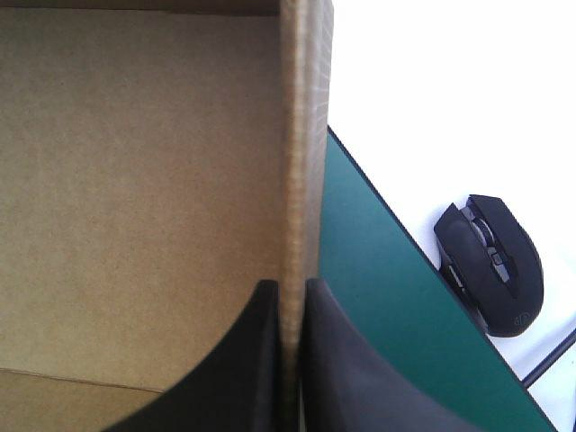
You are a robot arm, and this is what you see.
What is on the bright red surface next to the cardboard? The surface next to the cardboard isn't red; it is dark green, with a white area beyond it.
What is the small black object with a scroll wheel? It is a computer mouse.
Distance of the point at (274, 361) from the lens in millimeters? 92 millimetres
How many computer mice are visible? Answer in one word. One
